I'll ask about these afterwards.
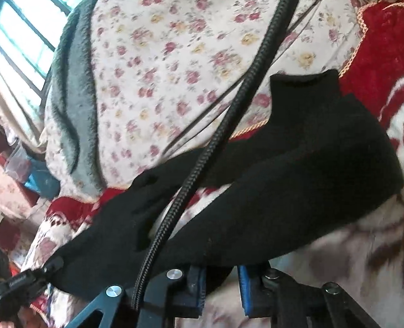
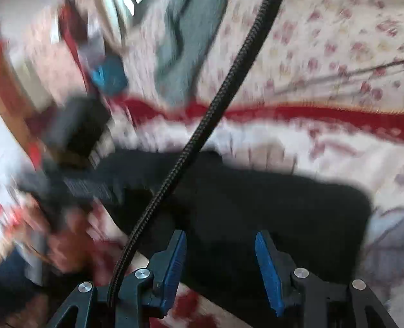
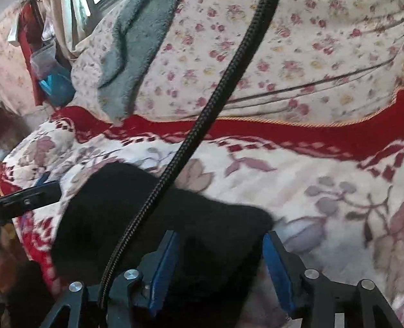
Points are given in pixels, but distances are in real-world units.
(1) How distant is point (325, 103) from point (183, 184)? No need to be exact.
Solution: ~328 mm
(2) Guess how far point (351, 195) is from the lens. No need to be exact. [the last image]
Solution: Depth: 199 mm.
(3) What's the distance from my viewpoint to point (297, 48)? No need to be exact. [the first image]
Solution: Point (297, 48) sits about 233 mm away.
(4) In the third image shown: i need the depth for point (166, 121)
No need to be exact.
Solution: Close to 565 mm.
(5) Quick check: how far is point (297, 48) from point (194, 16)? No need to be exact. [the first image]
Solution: About 217 mm apart.
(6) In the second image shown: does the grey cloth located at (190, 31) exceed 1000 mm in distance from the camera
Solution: no
